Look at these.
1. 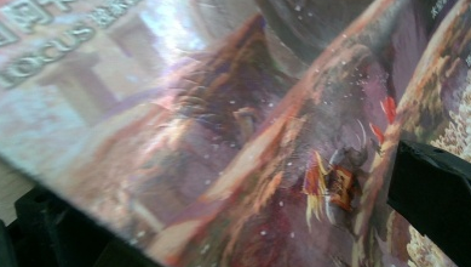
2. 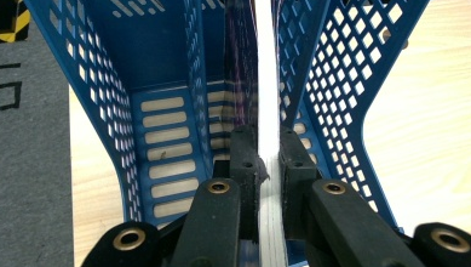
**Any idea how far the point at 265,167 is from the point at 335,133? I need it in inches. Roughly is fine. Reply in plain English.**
Straight-line distance, the point at 265,167 to the point at 335,133: 12 inches.

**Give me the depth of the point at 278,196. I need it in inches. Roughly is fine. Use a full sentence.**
Relative to the camera, the point at 278,196 sits at a depth of 3 inches.

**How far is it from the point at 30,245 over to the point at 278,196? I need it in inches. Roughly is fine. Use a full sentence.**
The estimated distance from the point at 278,196 to the point at 30,245 is 41 inches.

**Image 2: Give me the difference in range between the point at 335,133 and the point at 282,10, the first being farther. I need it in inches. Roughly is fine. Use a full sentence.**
The distance from the camera to the point at 335,133 exceeds that to the point at 282,10 by 5 inches.

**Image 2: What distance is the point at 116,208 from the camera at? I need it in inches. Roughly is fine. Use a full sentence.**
Relative to the camera, the point at 116,208 sits at a depth of 13 inches.

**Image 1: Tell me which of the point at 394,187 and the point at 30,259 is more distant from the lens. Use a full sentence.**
Of the point at 394,187 and the point at 30,259, the one with the larger depth is the point at 394,187.

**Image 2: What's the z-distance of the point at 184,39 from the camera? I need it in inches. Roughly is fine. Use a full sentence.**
The picture puts the point at 184,39 at a depth of 12 inches.

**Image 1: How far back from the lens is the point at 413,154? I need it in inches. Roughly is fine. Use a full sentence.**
The camera sees the point at 413,154 at a depth of 3 inches.

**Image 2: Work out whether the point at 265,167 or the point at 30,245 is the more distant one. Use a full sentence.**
When the point at 265,167 and the point at 30,245 are compared by camera distance, the farther is the point at 30,245.

